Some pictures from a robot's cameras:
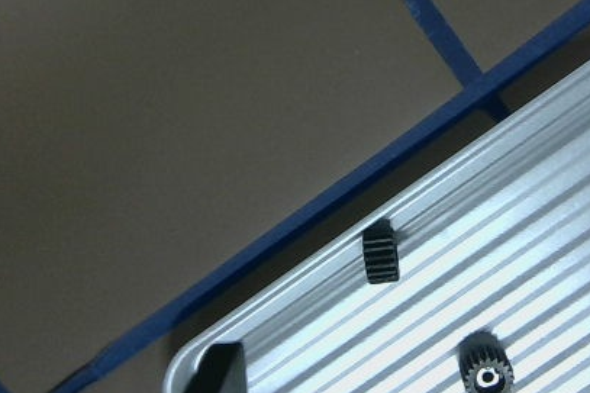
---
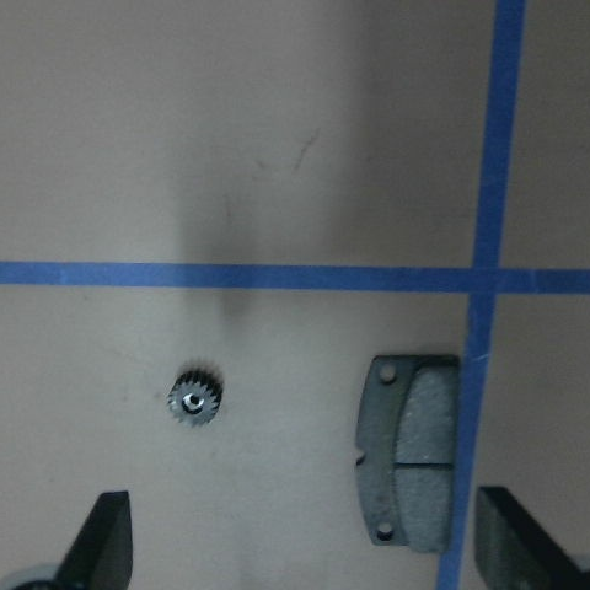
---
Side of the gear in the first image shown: right.
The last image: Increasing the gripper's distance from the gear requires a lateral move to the right.
